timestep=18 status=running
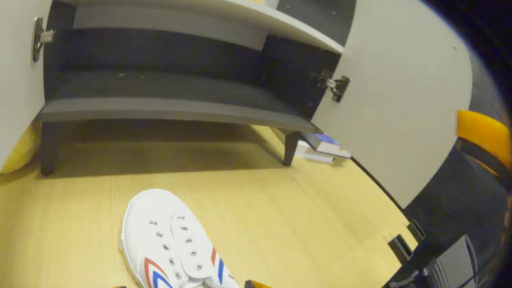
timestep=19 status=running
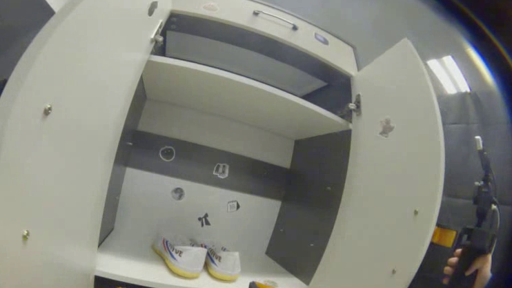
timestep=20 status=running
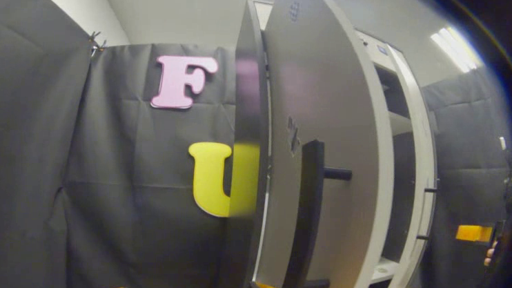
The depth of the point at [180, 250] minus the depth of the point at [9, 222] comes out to 0.484 metres.
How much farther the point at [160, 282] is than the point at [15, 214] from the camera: 0.378 metres.
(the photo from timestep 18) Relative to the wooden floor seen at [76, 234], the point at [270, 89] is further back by 0.401 metres.
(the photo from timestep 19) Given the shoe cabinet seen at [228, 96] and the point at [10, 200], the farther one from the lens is the shoe cabinet seen at [228, 96].
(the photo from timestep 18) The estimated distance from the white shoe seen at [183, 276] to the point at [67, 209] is 0.176 metres.
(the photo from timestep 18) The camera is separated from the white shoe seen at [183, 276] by 0.166 metres.
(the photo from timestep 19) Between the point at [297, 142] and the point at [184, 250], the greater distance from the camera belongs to the point at [297, 142].
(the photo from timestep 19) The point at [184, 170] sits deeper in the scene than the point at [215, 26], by 0.156 metres.
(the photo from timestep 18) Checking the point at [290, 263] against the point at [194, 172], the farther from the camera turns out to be the point at [194, 172].
